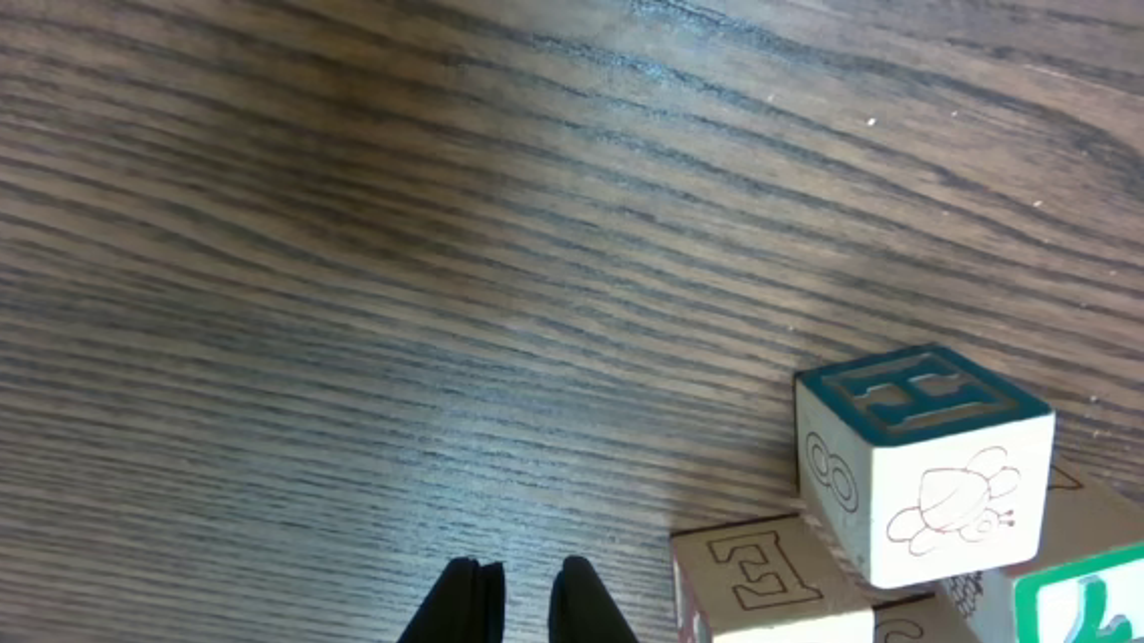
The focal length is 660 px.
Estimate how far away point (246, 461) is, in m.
0.136
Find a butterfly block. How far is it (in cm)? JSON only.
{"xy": [923, 435], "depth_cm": 10.6}
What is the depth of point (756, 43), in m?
0.108
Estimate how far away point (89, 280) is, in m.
0.119
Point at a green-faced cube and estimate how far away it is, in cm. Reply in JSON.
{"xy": [1052, 609], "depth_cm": 12.0}
